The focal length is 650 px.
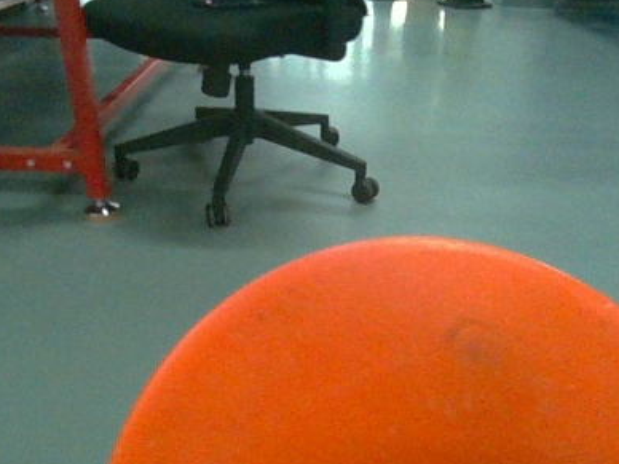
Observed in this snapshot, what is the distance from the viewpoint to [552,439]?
0.259ft

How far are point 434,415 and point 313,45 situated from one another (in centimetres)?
136.7

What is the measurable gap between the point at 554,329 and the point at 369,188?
148.2 cm

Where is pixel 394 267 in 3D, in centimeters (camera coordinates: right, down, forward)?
(1.2, 0.5, 9.1)

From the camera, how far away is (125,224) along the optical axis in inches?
56.69

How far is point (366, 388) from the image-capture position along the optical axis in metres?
0.081

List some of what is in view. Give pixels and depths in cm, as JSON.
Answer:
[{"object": "capacitor", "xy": [450, 436], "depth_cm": 7.8}]

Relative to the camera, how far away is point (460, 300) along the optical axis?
8.7 cm

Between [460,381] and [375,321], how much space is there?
0.044 feet

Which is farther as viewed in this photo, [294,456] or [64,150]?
[64,150]

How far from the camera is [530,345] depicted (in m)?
0.084

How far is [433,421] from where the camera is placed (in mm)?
79

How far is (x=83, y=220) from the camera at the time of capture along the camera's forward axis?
56.81 inches

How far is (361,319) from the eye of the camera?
0.086 metres

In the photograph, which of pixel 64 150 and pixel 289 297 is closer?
pixel 289 297

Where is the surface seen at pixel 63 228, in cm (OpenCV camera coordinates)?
(-54.2, -0.6, 140.8)
